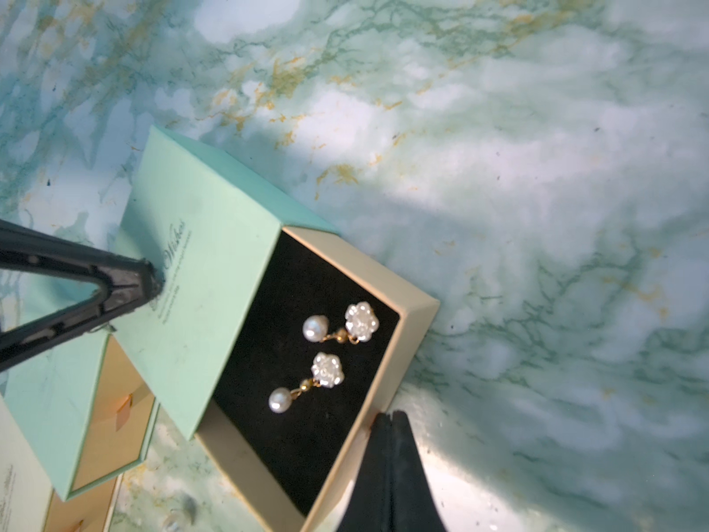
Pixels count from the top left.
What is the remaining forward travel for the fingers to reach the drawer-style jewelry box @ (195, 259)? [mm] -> 42 mm.
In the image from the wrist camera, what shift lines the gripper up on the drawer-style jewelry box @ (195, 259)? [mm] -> Left: 74 mm and up: 36 mm.
